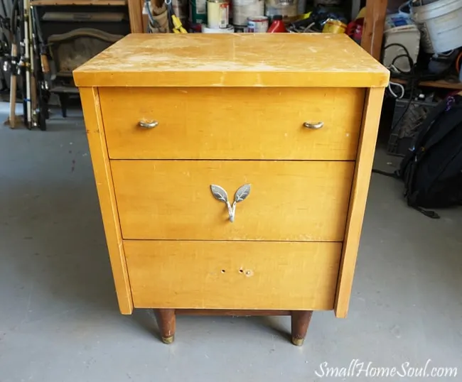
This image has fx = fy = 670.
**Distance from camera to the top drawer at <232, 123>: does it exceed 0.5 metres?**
Yes.

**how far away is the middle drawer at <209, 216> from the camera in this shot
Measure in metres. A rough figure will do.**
Around 1.37 metres.

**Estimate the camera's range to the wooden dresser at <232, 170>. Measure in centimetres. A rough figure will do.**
Around 131 centimetres.

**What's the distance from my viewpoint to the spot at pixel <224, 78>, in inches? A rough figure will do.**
Around 47 inches.

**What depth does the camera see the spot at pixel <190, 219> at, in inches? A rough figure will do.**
Around 54 inches.

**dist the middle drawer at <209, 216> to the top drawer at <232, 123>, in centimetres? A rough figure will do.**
Around 21 centimetres.

